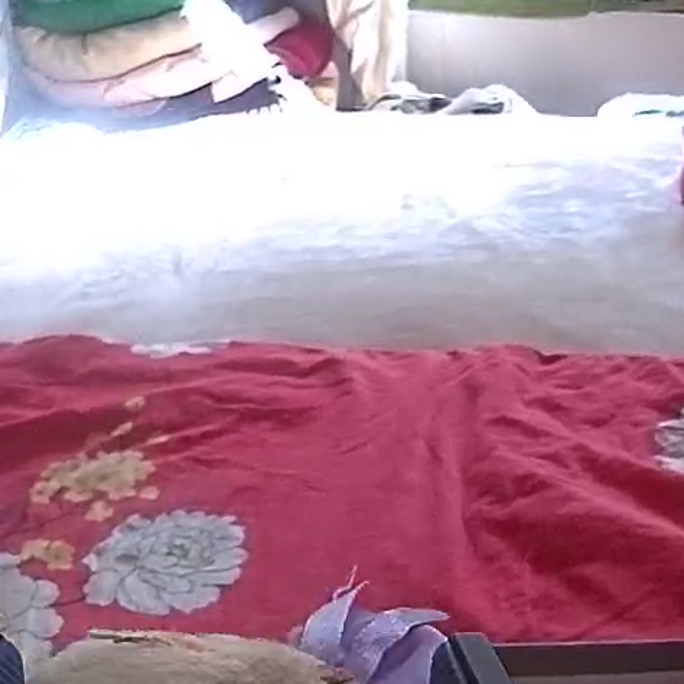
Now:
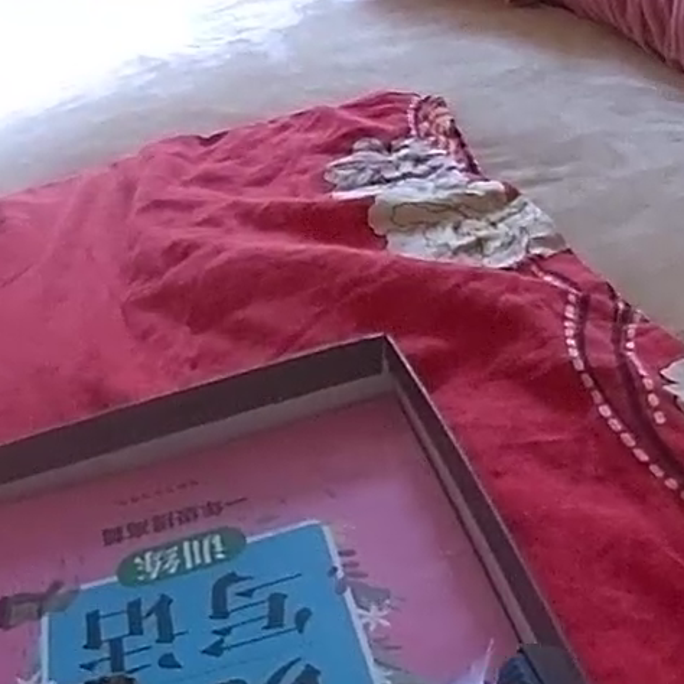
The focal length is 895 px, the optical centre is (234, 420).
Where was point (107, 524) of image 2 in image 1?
out of view
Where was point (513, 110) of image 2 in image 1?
out of view
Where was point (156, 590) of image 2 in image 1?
out of view
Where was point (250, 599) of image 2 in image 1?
out of view
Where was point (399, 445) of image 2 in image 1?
out of view
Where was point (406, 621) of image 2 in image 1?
out of view
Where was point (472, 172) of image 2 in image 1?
out of view
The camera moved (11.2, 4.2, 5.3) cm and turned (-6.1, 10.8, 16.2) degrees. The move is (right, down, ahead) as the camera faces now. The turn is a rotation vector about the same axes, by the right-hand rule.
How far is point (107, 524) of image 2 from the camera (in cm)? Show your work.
In image 1: out of view, so can't triangulate
Depth ≈ 36.8 cm
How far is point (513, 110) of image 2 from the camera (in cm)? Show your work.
In image 1: out of view, so can't triangulate
Depth ≈ 63.5 cm
